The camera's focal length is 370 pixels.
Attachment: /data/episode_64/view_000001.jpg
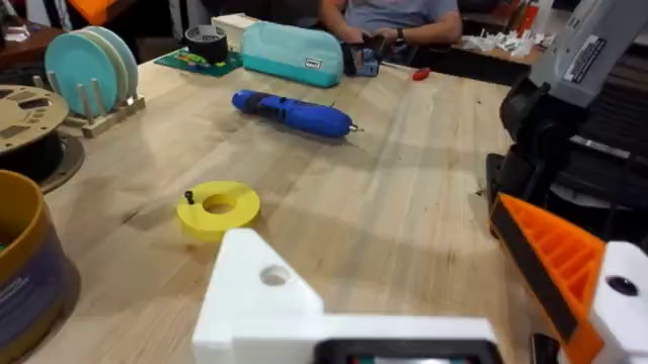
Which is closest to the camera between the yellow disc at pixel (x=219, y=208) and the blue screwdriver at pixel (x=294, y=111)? the yellow disc
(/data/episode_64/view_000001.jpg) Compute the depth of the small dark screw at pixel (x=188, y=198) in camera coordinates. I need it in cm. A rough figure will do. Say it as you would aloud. forty centimetres
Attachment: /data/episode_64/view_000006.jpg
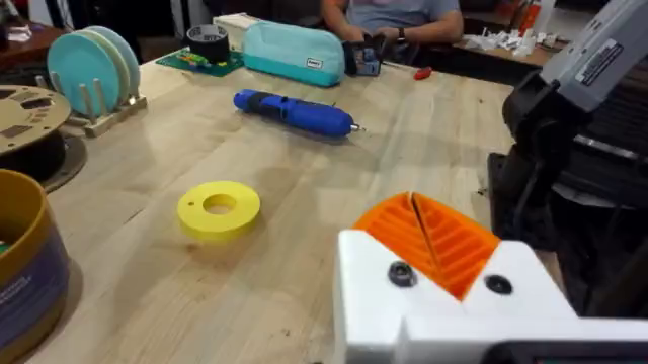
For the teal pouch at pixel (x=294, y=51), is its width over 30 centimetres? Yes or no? no
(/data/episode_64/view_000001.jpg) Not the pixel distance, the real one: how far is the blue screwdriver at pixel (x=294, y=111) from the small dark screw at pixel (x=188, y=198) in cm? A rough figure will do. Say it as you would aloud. twenty-four centimetres
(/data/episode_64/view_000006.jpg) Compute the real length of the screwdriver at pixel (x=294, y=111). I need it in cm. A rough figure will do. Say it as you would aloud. twenty-one centimetres
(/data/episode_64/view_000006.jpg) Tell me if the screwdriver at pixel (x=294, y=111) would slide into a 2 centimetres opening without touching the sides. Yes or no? no
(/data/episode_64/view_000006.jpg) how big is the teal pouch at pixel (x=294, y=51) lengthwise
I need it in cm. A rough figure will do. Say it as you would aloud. twenty-three centimetres
